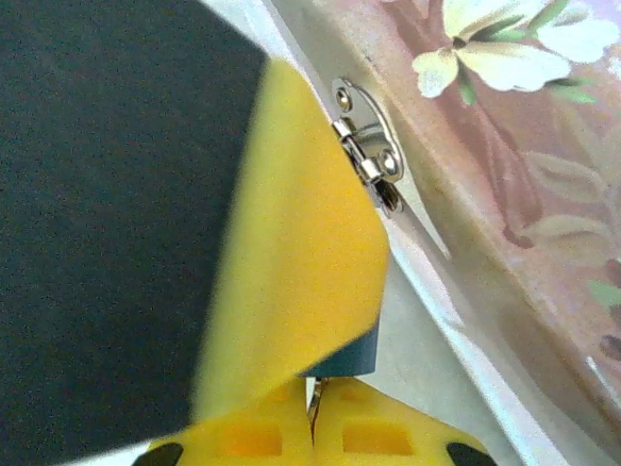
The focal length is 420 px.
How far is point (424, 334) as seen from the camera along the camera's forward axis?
14.8 centimetres

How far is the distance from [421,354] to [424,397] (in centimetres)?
1.4

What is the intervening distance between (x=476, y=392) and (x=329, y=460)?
9.9 cm

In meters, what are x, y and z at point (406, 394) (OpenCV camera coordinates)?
(0.034, 0.056, 0.145)

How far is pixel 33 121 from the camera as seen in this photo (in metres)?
0.034

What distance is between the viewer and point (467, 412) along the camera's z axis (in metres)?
0.140

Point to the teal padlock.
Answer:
(352, 356)

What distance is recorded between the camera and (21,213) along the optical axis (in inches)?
1.31

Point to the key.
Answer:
[315, 396]

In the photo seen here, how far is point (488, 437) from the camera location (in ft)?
0.448

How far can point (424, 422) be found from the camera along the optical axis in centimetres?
6.9

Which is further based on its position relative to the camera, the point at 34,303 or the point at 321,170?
the point at 321,170

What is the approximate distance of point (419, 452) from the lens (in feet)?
0.201

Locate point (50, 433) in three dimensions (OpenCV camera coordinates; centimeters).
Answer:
(-2.0, 1.6, 3.2)

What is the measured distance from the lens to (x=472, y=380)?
14.2cm

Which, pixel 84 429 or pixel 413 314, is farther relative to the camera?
pixel 413 314

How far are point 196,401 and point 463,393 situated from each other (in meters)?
0.127
